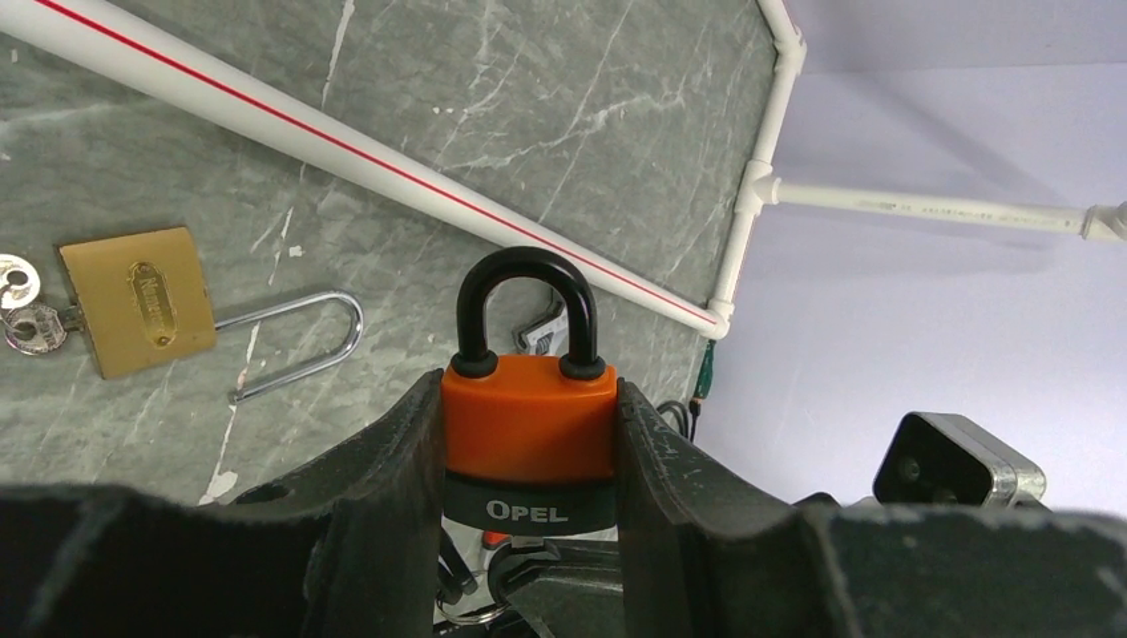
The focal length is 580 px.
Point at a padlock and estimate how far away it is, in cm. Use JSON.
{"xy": [526, 402], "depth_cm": 12.8}
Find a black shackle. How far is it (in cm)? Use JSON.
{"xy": [514, 262], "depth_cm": 12.3}
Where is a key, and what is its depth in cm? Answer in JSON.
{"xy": [36, 332], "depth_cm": 22.2}
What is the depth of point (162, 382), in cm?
26.2
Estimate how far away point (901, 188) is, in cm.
73.0
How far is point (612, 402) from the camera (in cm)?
13.1
